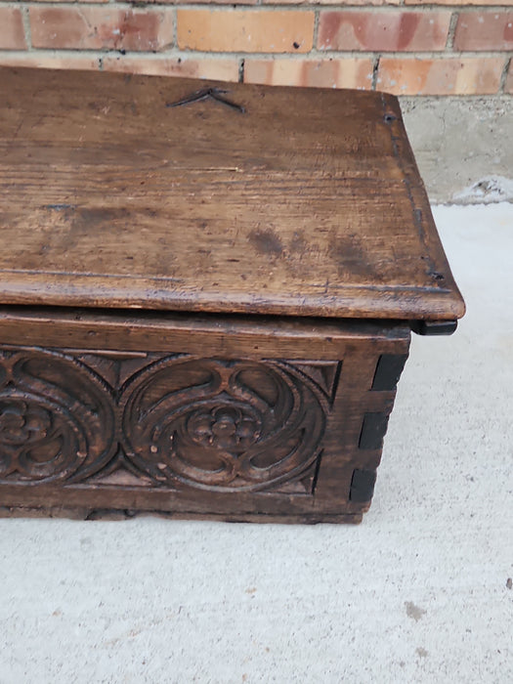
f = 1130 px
Could you tell me how long the red brick near (101, 28) is in the real world, in centimeters? No need to be exact. Say it as you would aloud.
=> Twenty centimetres
